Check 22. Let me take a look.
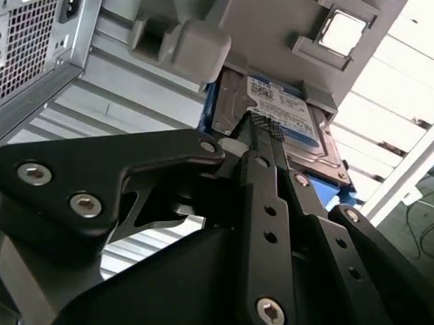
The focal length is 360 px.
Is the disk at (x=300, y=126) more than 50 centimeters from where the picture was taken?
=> No.
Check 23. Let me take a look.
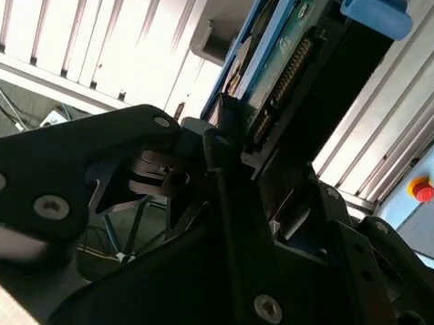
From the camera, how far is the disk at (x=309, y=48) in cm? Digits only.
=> 10.3
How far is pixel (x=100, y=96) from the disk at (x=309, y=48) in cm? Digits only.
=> 44.8
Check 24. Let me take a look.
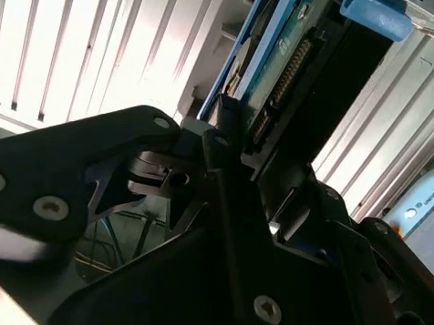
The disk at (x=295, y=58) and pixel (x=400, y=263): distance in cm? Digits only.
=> 7.1
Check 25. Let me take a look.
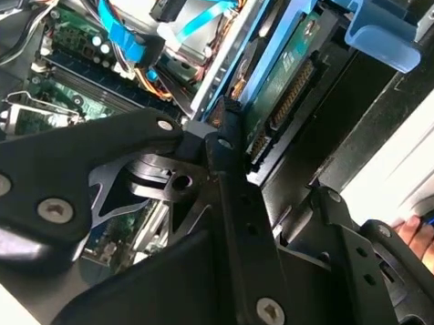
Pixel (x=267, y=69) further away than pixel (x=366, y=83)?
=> Yes.
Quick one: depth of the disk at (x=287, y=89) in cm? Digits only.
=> 12.2
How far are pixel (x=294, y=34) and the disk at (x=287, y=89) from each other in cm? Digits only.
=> 2.4
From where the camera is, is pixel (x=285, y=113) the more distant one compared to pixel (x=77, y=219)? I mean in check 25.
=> Yes.
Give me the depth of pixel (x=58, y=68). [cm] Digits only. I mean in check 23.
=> 48.8
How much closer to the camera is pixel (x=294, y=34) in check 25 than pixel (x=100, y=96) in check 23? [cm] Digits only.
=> 37.6
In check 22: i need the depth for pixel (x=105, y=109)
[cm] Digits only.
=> 40.1
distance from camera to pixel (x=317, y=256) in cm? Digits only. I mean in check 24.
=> 10.2
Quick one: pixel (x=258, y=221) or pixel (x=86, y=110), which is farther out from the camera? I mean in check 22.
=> pixel (x=86, y=110)
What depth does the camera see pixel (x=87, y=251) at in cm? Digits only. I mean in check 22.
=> 7.1
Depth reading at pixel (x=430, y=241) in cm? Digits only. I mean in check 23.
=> 59.4
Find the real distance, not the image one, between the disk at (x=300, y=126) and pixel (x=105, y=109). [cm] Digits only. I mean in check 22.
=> 22.6
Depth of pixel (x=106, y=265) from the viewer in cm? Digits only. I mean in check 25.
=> 44.2
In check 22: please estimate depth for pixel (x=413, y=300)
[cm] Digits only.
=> 9.0
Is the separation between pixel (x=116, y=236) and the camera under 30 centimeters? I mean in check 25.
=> No.
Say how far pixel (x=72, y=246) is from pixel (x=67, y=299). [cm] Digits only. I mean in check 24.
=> 1.0
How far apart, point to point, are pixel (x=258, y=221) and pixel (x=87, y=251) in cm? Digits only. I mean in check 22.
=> 3.8
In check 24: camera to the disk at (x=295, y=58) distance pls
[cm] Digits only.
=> 11.6
